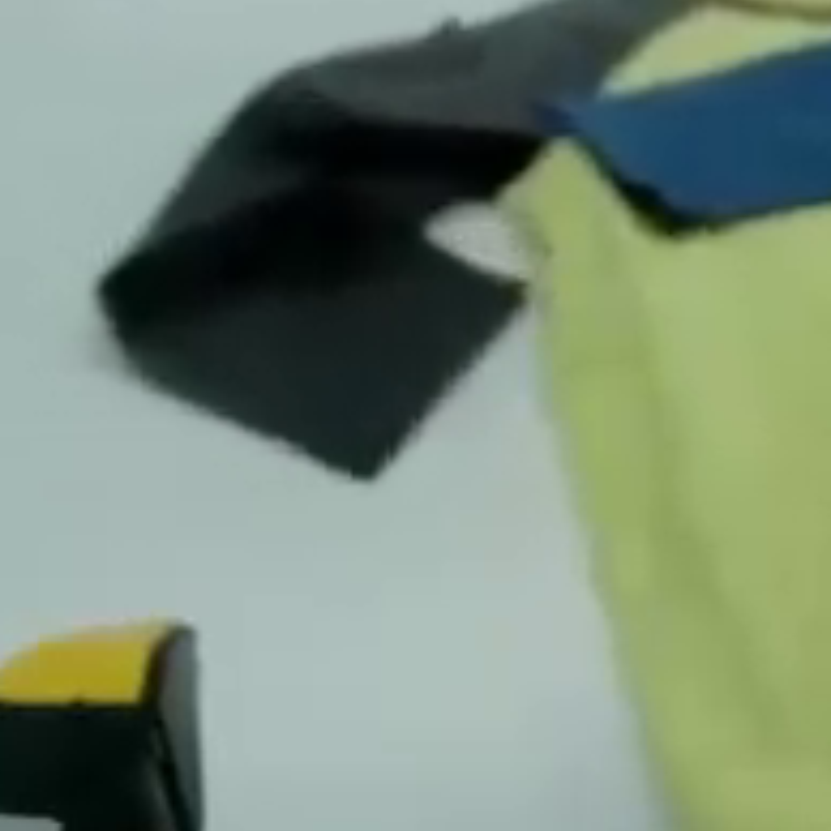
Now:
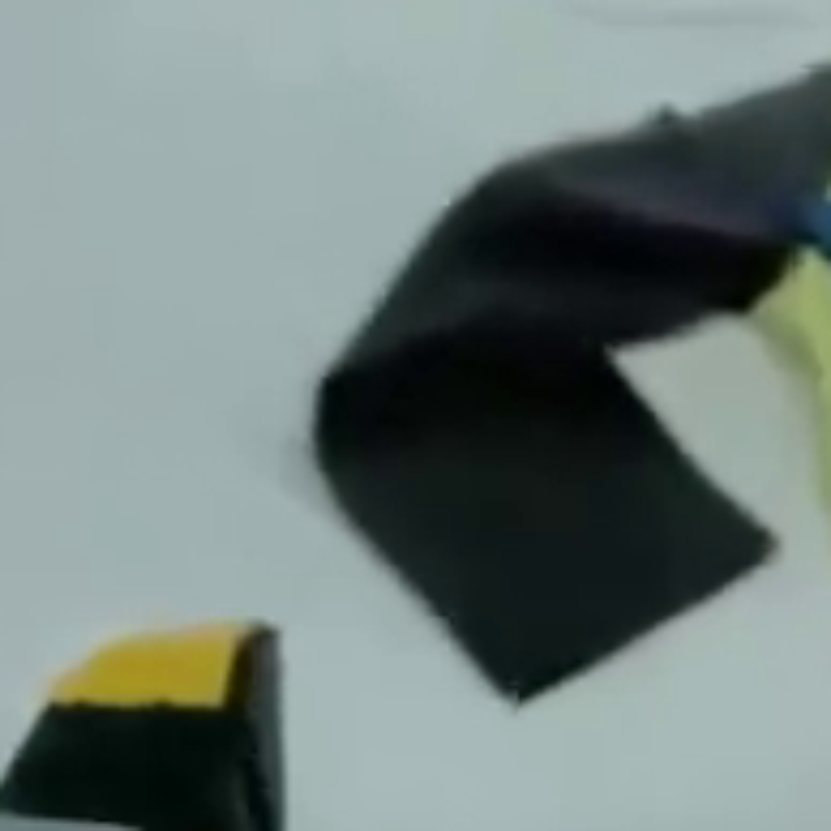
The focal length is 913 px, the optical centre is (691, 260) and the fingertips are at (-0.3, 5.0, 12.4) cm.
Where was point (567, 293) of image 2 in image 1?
[331, 186]
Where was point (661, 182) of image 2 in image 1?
[436, 83]
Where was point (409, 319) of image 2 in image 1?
[184, 213]
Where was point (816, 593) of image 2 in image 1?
[517, 467]
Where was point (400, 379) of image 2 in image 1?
[170, 270]
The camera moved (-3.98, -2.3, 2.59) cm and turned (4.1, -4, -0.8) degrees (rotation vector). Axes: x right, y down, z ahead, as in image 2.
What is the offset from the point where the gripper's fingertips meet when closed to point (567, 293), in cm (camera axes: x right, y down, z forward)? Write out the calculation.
In image 1: (331, 186)
Lens distortion: too large to triangulate
Depth ≈ 31.0 cm
Right of the camera = (x - centre x) * depth / focal length = (567 - 691) * 31.0 / 913 = -4.2 cm
Down from the camera = (y - centre y) * depth / focal length = (293 - 260) * 31.0 / 913 = 1.1 cm
From the fingertips = (right, down, depth) - fingertips = (-4.2, 1.1, 31.0) - (-0.3, 5.0, 12.4) = (-3.9, -3.9, 18.6) cm
Between the fingers? no
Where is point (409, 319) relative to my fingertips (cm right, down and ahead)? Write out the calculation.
In image 1: (184, 213)
Lens distortion: too large to triangulate
Depth ≈ 28.7 cm
Right of the camera ≈ -9.2 cm
Down from the camera ≈ 1.9 cm
From the fingertips = (right, down, depth) - fingertips = (-9.2, 1.9, 28.7) - (-0.3, 5.0, 12.4) = (-8.9, -3.1, 16.3) cm
Between the fingers? no
